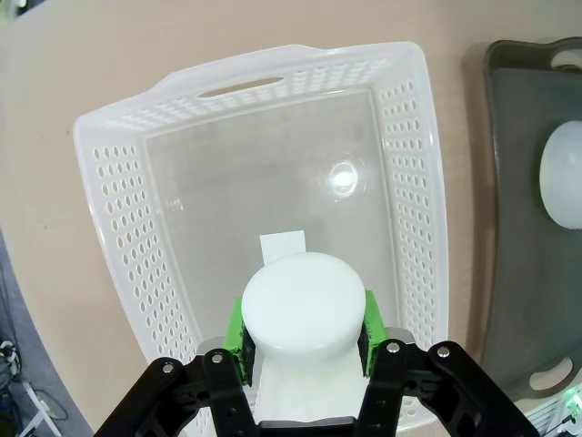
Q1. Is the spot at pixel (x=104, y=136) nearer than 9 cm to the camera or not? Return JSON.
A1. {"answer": false}

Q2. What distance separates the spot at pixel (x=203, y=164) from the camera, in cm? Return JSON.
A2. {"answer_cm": 24.6}

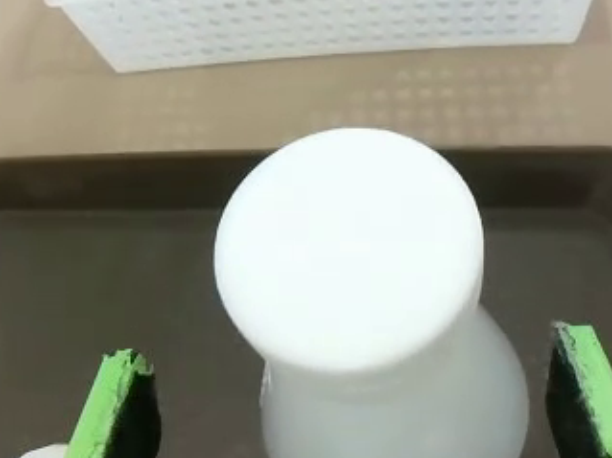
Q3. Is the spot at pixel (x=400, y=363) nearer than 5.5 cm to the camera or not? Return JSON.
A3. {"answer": false}

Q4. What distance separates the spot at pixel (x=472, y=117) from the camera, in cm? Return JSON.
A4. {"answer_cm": 34.1}

